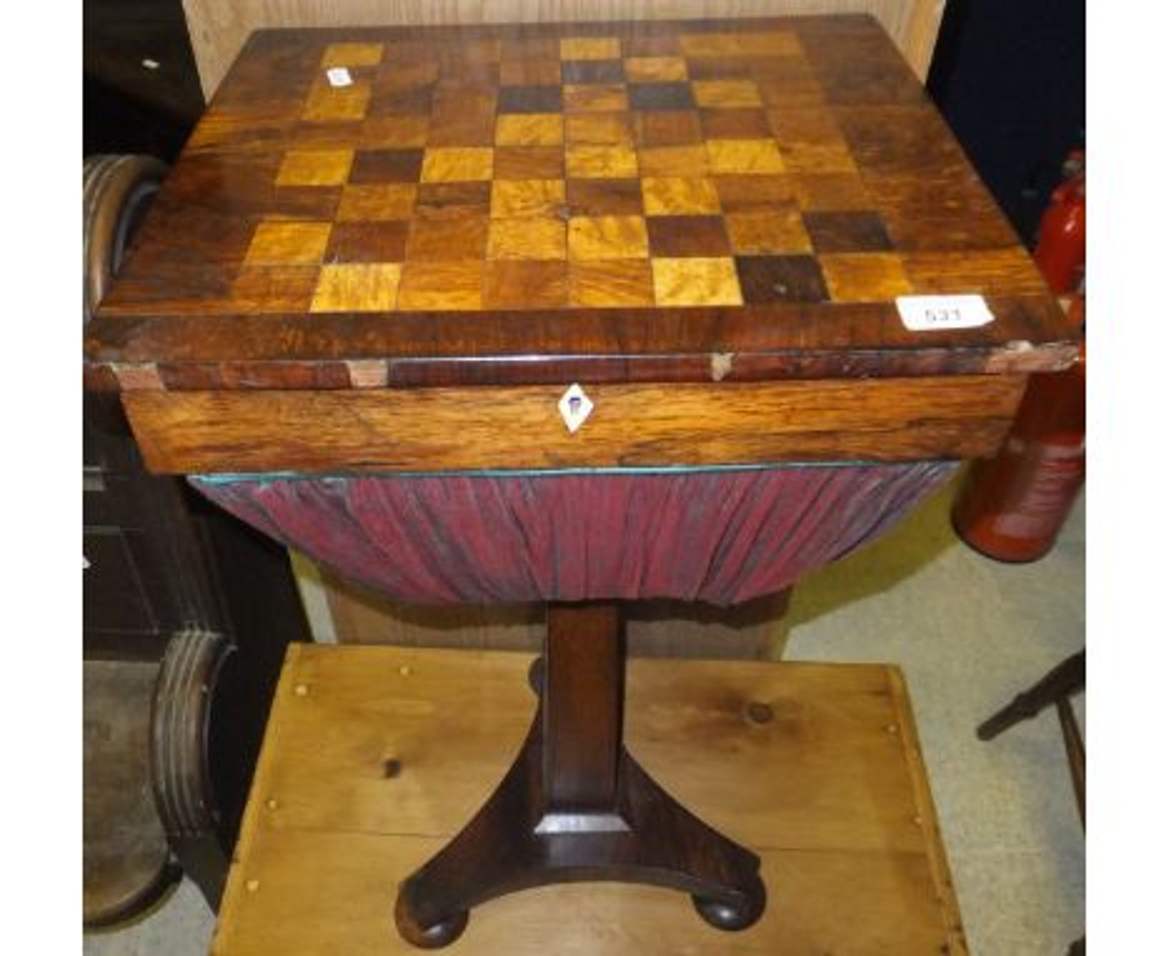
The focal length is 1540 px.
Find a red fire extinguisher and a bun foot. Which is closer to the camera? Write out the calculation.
Red fire extinguisher: pixel (1042, 419), depth ≈ 157.4 cm
Bun foot: pixel (734, 909), depth ≈ 121.3 cm
Comparison: 121.3 < 157.4
Answer: bun foot
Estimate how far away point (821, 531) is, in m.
0.94
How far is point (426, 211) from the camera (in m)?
0.91
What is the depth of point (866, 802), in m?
1.30
